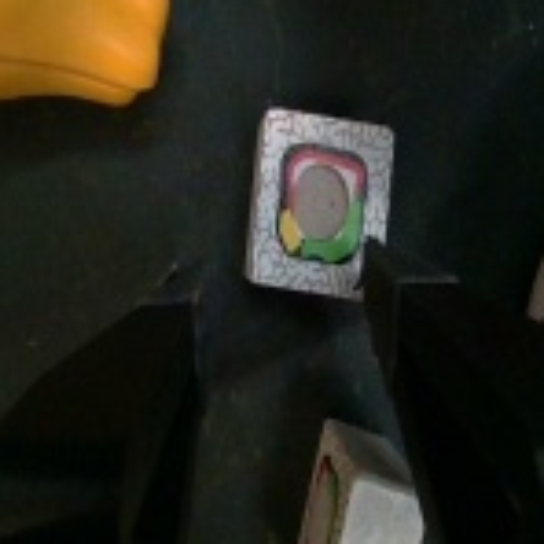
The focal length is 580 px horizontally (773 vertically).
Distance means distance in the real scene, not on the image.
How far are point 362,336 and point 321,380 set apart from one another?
1.6 centimetres

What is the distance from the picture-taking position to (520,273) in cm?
18.4

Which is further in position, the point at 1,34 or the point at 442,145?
the point at 442,145

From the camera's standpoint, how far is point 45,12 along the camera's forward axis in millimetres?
132

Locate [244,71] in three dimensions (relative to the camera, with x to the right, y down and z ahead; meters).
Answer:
(-0.008, -0.045, 0.171)

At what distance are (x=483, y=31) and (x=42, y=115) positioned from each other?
137mm

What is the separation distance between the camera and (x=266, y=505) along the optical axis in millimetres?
178

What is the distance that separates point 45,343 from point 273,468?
0.073 meters

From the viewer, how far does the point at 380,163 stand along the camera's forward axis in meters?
0.147

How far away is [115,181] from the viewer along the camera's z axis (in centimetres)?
16.9

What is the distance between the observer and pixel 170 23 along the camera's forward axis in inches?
6.62

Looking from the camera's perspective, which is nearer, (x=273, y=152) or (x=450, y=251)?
(x=273, y=152)

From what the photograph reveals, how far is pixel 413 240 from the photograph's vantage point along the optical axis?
0.179 meters

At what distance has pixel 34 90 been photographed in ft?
0.478

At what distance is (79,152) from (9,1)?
0.046 meters

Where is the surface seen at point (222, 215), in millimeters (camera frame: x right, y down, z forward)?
(-15, -13, 173)

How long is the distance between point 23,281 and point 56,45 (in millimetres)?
57

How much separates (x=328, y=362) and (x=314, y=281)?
0.117ft

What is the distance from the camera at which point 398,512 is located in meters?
0.146

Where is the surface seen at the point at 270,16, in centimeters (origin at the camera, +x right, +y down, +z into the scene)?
(-0.1, -5.8, 17.1)

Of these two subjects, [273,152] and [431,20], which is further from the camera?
[431,20]
